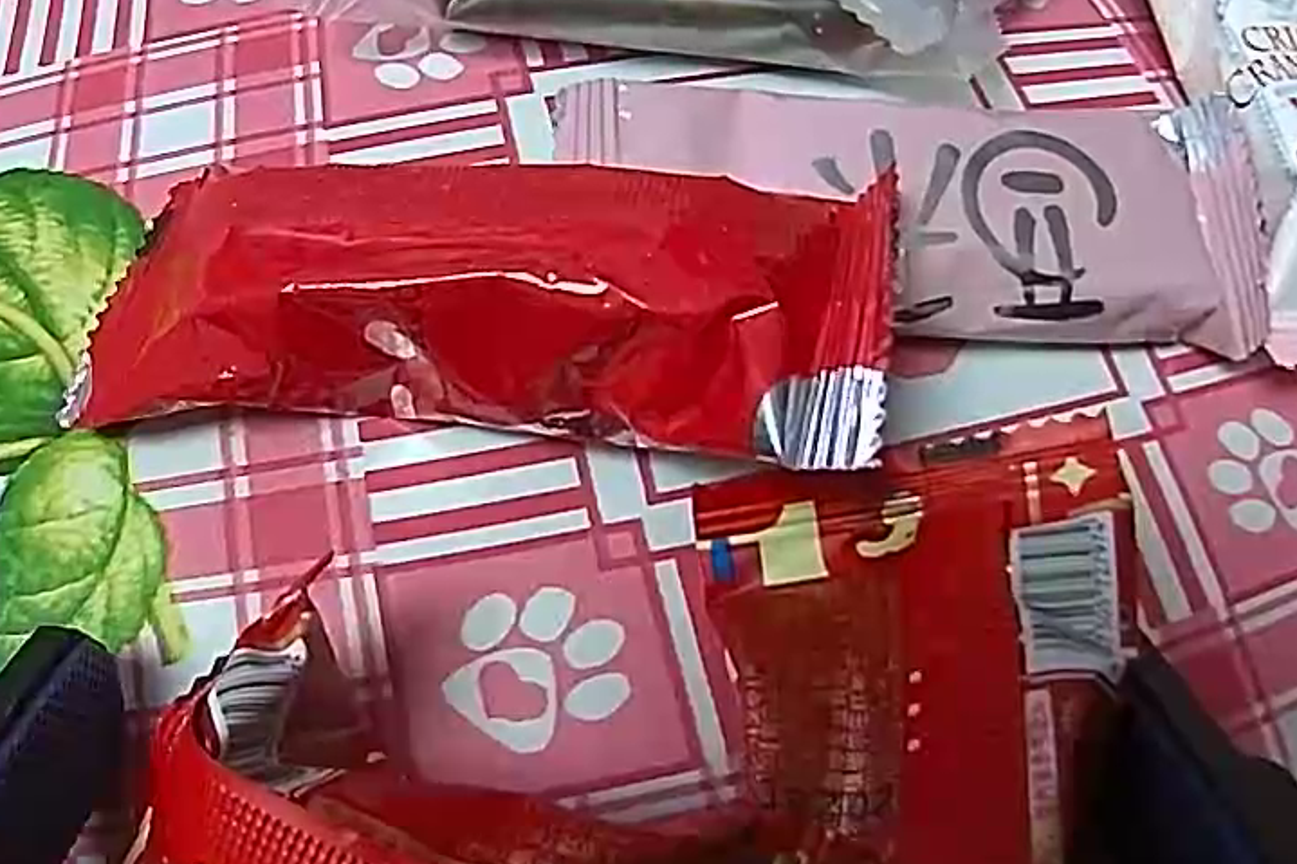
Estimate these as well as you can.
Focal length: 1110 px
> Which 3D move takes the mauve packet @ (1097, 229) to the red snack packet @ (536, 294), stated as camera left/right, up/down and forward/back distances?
left by 2.7 inches; down by 0.4 inches; back by 0.7 inches
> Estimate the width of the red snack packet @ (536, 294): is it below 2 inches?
yes
